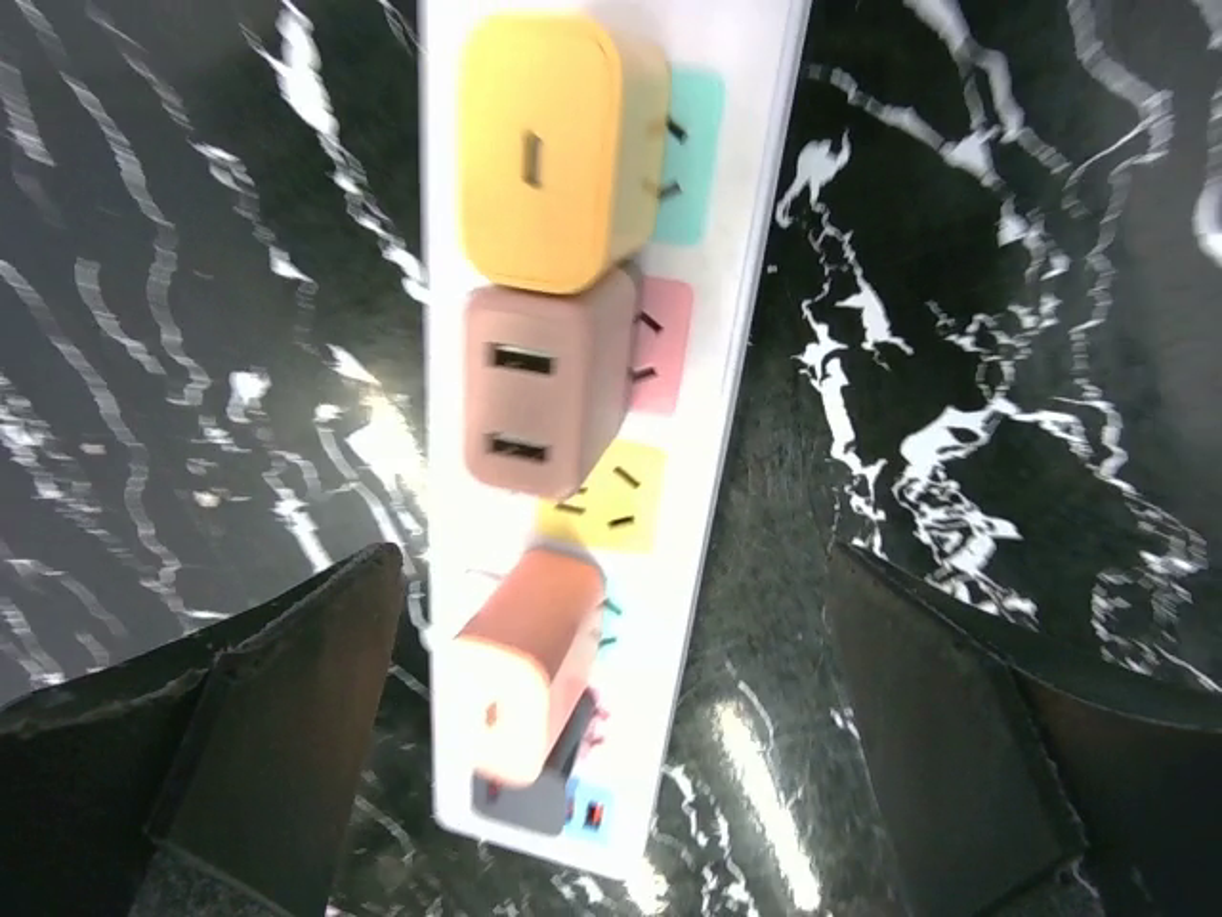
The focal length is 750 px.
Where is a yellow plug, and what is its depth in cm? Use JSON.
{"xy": [545, 155], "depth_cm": 12.1}
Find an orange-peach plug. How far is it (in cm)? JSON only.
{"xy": [537, 660], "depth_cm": 17.2}
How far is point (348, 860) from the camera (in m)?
0.360
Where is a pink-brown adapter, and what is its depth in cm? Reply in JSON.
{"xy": [556, 383], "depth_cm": 13.6}
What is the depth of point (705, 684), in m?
0.257
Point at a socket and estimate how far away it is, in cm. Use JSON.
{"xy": [755, 230], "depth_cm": 16.1}
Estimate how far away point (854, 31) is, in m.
0.164
